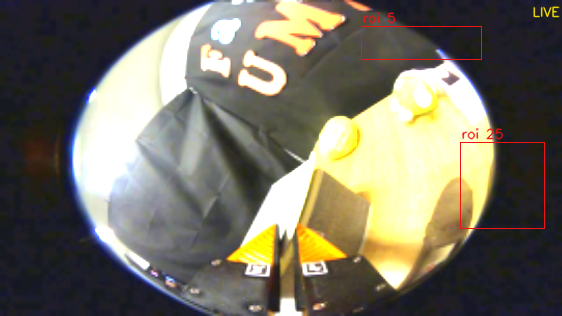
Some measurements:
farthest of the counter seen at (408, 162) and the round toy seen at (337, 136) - the round toy
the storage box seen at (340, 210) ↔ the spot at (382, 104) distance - 53.2 cm
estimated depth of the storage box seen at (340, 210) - 20.4 cm
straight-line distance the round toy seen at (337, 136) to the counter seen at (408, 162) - 25.2 cm
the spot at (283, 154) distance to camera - 107.3 cm
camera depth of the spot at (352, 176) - 39.3 cm
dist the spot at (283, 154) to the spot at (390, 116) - 80.5 cm
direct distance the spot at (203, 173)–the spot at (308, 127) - 79.2 cm
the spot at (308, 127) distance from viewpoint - 89.1 cm
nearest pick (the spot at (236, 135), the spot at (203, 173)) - the spot at (203, 173)
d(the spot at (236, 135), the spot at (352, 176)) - 88.9 cm
